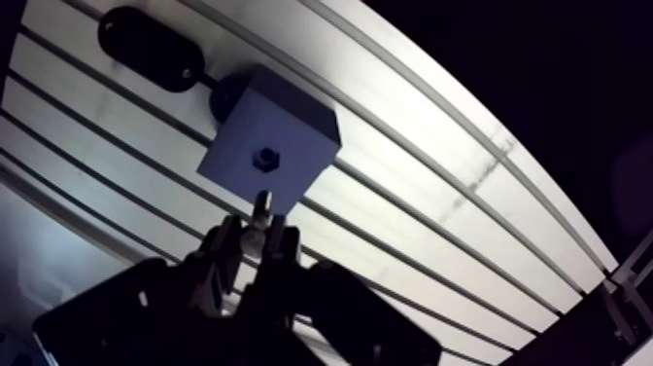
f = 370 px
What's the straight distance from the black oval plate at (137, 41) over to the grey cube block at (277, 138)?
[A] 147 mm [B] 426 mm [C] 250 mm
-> [A]
